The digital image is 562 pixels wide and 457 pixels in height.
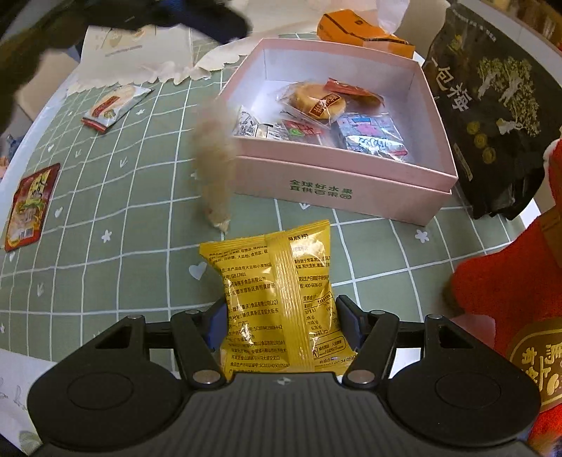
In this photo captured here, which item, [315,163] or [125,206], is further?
[125,206]

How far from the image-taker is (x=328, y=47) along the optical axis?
9.78 inches

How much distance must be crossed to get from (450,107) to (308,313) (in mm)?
269

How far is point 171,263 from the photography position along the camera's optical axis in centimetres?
19.7

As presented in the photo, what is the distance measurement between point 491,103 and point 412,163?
111mm

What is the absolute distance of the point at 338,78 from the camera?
285mm

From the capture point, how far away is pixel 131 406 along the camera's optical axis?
41 millimetres

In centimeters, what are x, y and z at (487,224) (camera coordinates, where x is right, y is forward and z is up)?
(20.7, 20.9, 1.3)

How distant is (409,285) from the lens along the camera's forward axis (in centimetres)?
18.4

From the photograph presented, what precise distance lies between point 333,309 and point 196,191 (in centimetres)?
16.7

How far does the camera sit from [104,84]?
1.173ft

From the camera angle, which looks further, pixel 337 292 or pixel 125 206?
pixel 125 206

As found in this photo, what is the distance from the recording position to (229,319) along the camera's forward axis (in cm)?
11.8

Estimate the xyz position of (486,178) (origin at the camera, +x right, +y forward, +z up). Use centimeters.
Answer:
(18.3, 18.2, 5.4)

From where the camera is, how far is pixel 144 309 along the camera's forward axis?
0.18m

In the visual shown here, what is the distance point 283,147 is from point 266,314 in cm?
10.7

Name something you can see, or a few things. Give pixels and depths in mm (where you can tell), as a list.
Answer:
- red packet (30, 207)
- pale beige snack bar (215, 158)
- counter (123, 211): 222 mm
- yellow packet (278, 281): 121 mm
